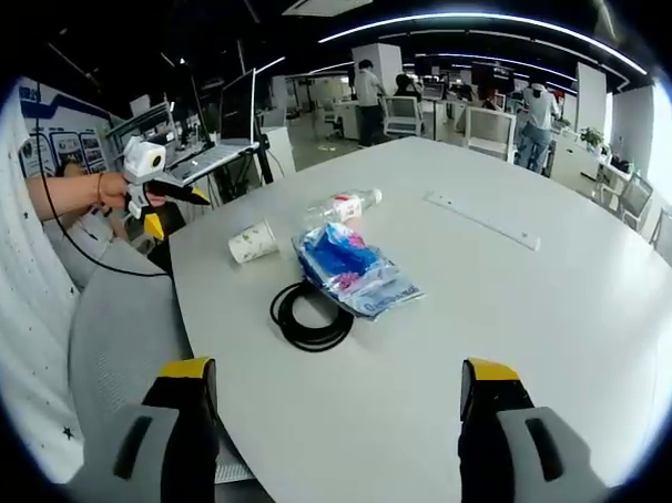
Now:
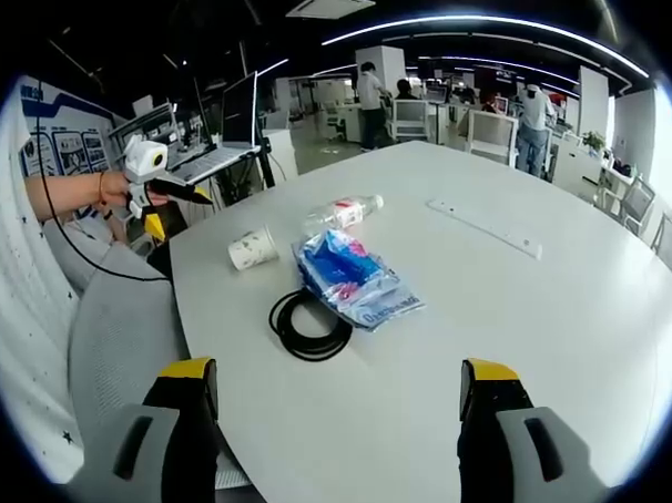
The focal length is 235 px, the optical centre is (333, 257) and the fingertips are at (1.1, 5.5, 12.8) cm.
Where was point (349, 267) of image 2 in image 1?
[350, 258]
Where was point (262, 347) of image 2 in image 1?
[263, 339]
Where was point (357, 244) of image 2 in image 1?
[356, 236]
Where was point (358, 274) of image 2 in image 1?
[359, 264]
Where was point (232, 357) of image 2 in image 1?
[234, 350]
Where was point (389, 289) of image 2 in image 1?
[390, 279]
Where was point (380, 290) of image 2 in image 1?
[381, 280]
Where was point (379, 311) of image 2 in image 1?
[380, 301]
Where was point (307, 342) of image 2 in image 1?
[309, 333]
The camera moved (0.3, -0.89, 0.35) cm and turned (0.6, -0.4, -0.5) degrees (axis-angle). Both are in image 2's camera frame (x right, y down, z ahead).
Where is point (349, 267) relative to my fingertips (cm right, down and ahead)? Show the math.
In image 1: (350, 258)
Lens distortion: small
With the camera's turn undone = (350, 258) rotated by (-0.6, 0.4, 0.5) degrees = (352, 261)
Parallax in y = 261 - 267 = -6 px, too small to triangulate
Depth ≈ 30.5 cm
Right of the camera = (x - centre x) · depth / focal length = (349 - 333) · 30.5 / 235 = 2.1 cm
Down from the camera = (y - centre y) · depth / focal length = (267 - 257) · 30.5 / 235 = 1.3 cm
Offset = (right, down, depth) - fingertips = (2.1, 1.3, 30.5) - (1.1, 5.5, 12.8) = (1.0, -4.2, 17.7) cm
Is that point where the fingertips would close? no
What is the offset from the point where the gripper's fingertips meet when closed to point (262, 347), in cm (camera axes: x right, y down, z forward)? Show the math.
In image 1: (263, 339)
Lens distortion: small
With the camera's turn undone = (263, 339) rotated by (-0.6, 0.4, 0.5) degrees = (264, 341)
Parallax in y = 341 - 347 = -6 px, too small to triangulate
Depth ≈ 28.6 cm
Right of the camera ≈ -9.5 cm
Down from the camera ≈ 12.1 cm
Offset = (right, down, depth) - fingertips = (-9.5, 12.1, 28.6) - (1.1, 5.5, 12.8) = (-10.6, 6.6, 15.8) cm
Is that point where the fingertips would close? no
